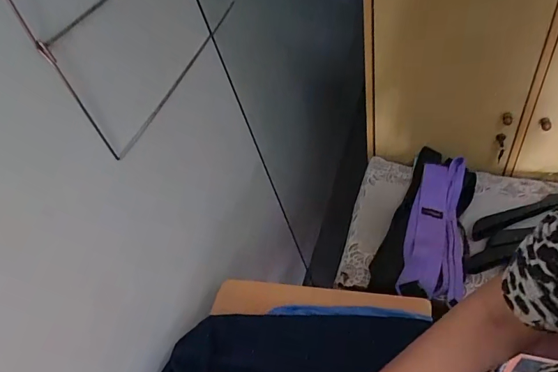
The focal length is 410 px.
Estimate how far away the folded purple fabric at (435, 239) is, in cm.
87.6
